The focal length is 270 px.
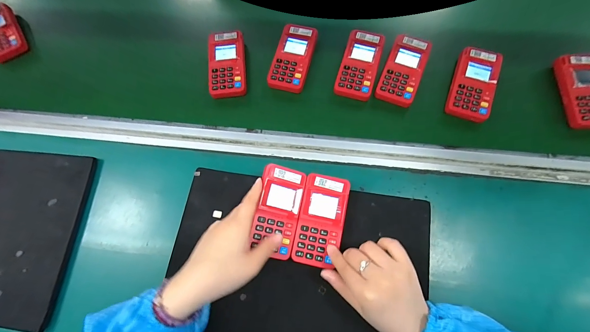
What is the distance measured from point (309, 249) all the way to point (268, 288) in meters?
0.078

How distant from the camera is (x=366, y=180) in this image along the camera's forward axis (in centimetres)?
40.5

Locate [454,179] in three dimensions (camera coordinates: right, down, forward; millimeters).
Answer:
(237, 21, 396)

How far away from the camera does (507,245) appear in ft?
1.214

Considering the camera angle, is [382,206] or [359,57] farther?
[359,57]

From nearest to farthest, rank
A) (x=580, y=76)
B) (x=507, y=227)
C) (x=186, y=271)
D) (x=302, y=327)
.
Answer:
1. (x=186, y=271)
2. (x=302, y=327)
3. (x=507, y=227)
4. (x=580, y=76)

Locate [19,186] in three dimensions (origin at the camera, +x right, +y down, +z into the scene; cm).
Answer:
(-43.0, 3.2, 41.6)

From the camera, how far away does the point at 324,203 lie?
1.208ft

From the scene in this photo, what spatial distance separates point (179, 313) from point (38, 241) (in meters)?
0.290

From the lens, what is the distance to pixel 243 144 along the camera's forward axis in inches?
16.91

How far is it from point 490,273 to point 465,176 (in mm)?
136

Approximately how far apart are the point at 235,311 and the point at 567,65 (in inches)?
24.60

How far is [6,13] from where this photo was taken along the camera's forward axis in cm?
49.4

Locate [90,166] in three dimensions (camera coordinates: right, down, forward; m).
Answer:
(-0.325, 0.000, 0.422)

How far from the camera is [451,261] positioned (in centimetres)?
36.6

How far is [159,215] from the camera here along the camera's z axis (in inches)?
16.11

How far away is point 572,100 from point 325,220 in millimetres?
427

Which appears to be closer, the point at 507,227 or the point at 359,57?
the point at 507,227

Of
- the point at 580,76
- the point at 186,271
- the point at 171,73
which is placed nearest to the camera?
the point at 186,271

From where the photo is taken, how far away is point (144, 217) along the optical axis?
0.407 metres

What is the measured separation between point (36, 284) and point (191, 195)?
9.60 inches

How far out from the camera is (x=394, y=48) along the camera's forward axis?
0.452 metres
